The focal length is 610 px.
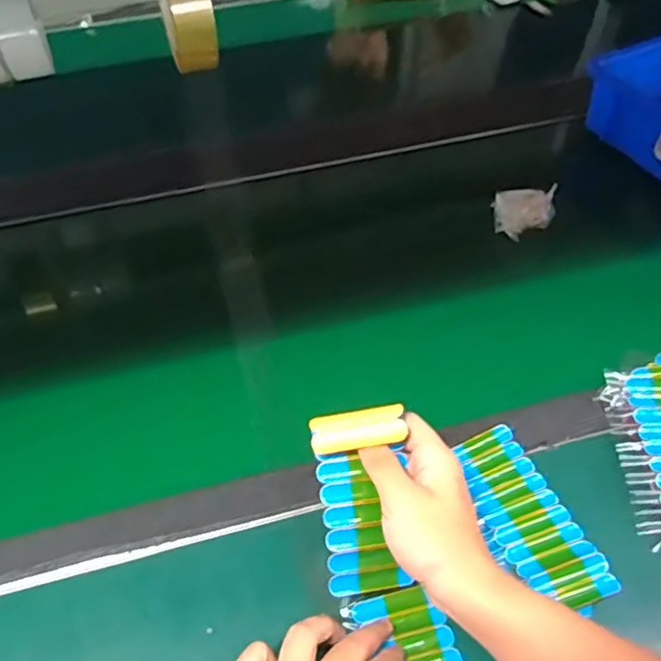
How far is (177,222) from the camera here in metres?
0.89

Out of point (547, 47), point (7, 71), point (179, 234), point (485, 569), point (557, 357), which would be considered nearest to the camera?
point (485, 569)

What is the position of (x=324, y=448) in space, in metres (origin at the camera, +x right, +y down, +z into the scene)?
(-0.004, 0.081, 0.402)

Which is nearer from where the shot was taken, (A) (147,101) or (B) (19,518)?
(B) (19,518)

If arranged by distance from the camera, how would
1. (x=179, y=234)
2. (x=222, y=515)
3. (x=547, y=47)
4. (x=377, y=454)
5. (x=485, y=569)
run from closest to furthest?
(x=485, y=569)
(x=377, y=454)
(x=222, y=515)
(x=179, y=234)
(x=547, y=47)

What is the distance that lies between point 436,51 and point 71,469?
4.170ft

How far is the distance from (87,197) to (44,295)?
151 mm

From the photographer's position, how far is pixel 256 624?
40.0 cm

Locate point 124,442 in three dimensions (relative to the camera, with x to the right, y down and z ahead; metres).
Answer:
(-0.269, 0.149, 0.777)

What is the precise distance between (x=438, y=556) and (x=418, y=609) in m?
0.08

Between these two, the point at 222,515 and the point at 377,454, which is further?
the point at 222,515

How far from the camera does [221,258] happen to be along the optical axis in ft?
2.99

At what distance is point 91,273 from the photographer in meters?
0.86

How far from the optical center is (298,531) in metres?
0.44

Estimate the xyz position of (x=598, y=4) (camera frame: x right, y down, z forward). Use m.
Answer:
(0.512, -0.612, 1.273)

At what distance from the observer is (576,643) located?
12.55 inches

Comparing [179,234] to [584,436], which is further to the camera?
[179,234]

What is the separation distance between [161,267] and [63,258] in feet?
0.43

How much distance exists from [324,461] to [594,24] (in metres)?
1.25

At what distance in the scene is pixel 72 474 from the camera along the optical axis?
0.72 metres

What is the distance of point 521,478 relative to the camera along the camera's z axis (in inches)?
18.72

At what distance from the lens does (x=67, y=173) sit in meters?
0.79

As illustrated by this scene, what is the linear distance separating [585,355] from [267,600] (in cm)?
52.8
